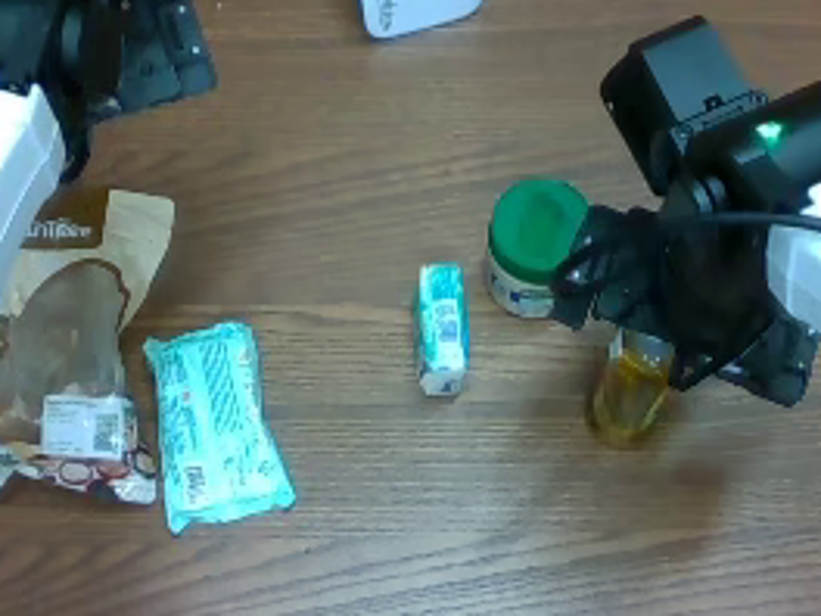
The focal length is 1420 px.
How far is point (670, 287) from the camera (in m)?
0.700
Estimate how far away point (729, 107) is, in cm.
63.5
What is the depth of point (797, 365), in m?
0.753
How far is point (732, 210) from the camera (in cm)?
57.2
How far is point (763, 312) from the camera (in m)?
0.739
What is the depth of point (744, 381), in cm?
74.3
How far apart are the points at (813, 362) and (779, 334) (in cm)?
3.2
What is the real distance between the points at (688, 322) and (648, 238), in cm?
6.0
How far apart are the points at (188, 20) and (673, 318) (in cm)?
29.0
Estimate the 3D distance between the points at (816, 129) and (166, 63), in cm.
32.1
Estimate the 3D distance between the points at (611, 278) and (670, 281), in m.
0.049
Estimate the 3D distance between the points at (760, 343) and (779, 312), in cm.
2.0
